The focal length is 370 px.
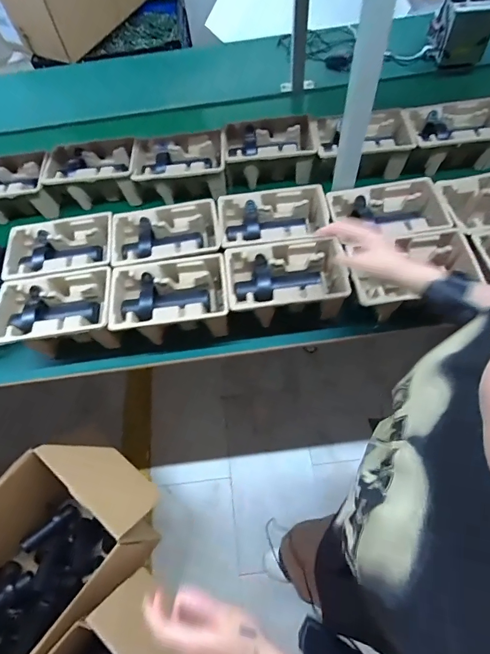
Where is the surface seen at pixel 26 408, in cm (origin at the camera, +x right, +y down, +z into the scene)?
(-87.3, 32.5, 148.9)

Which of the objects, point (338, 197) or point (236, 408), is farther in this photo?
point (236, 408)

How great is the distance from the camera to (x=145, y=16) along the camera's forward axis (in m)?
1.670

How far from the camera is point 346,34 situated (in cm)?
124.1

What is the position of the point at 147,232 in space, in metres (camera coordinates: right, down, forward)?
(-0.206, -0.200, 0.794)

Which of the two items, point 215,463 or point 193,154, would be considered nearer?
point 193,154

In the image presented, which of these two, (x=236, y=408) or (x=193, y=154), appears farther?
(x=236, y=408)

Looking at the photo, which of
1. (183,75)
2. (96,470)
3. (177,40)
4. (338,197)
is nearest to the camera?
(338,197)

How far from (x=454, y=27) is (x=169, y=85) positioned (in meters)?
0.942

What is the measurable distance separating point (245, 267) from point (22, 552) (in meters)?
1.277

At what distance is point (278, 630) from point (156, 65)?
6.184 ft

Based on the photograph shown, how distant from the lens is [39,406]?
151.1 centimetres

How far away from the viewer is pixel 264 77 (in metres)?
1.305

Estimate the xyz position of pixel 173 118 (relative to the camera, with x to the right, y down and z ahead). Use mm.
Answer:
(-244, -711, 1273)

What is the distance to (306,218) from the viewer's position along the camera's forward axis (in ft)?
2.721

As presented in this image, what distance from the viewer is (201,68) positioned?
4.424 ft

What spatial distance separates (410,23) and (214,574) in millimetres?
2009

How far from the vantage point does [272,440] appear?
4.788 feet

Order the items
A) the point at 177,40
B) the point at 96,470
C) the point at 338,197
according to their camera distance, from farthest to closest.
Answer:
the point at 177,40, the point at 96,470, the point at 338,197

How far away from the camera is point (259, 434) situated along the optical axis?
4.800ft

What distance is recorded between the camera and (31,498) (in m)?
1.248

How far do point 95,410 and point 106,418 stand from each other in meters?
0.063

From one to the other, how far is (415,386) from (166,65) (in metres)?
1.454
